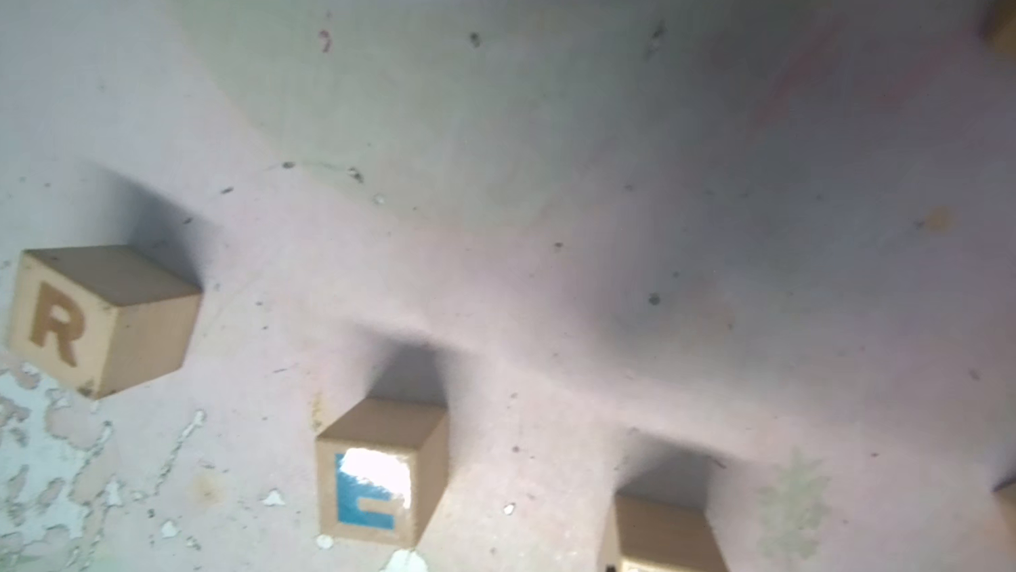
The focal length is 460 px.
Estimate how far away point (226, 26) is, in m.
0.129
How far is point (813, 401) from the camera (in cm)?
13.1
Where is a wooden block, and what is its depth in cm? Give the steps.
Position in the image: (103, 310)
Edge pixels: (77, 390), (120, 246)
Size in pixels = √((120 − 77)² + (390 − 246)²) = 150 px
True size ≈ 4.2 cm
Distance = focal length × true size ÷ size in pixels = 460 × 4.2 ÷ 150 = 12.9 cm
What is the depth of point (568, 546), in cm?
15.2
